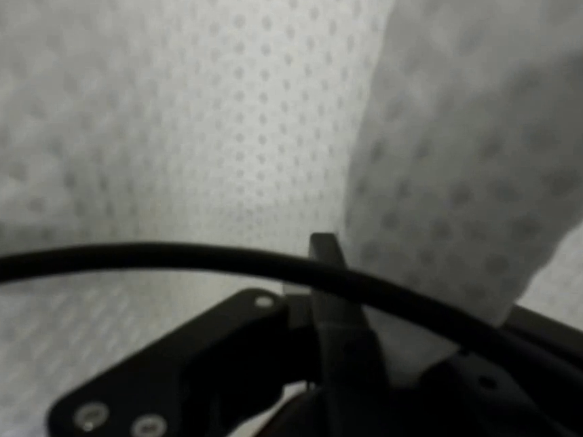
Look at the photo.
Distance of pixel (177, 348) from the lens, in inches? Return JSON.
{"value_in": 3.9}
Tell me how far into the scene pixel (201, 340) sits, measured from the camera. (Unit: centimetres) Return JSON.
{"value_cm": 10.2}
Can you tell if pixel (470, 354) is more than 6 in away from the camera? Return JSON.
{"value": false}
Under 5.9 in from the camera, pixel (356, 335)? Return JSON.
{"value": true}
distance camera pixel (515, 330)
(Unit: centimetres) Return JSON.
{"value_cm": 11.5}
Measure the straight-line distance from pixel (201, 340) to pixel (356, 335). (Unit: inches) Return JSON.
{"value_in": 1.3}
